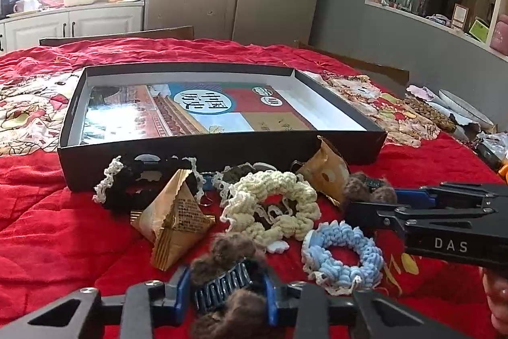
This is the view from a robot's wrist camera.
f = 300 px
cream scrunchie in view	Yes.
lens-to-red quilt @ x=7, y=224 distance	18 cm.
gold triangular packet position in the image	x=174, y=220
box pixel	x=220, y=151
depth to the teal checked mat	Not visible.
